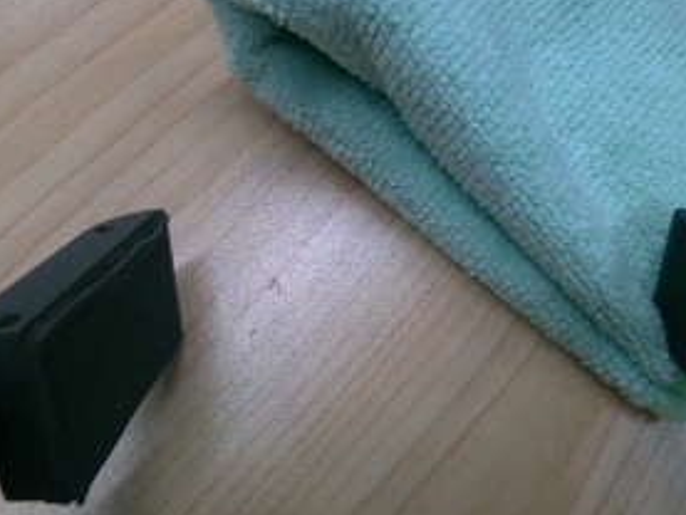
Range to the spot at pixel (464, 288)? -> 10.4 centimeters
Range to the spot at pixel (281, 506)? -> 9.2 centimeters
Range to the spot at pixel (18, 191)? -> 11.0 centimeters
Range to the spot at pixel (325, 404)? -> 9.7 centimeters
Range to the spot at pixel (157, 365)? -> 8.6 centimeters
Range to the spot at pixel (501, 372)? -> 9.9 centimeters
